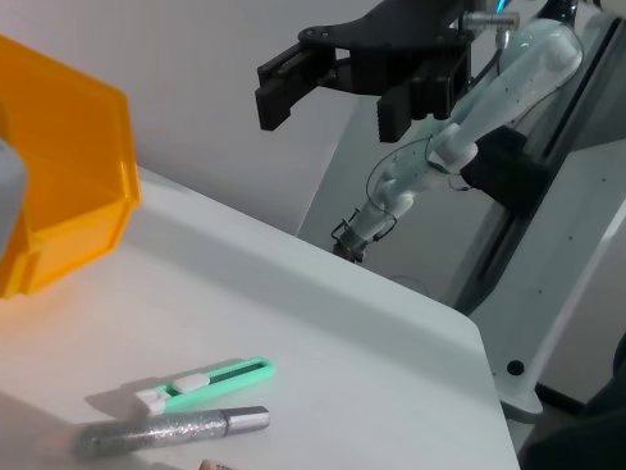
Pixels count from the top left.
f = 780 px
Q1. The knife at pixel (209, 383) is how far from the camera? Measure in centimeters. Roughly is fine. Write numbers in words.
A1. Forty-two centimetres

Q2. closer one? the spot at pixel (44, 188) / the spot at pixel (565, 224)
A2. The spot at pixel (44, 188)

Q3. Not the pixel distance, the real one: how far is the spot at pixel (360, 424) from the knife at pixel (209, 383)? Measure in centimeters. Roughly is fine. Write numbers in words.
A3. Eleven centimetres

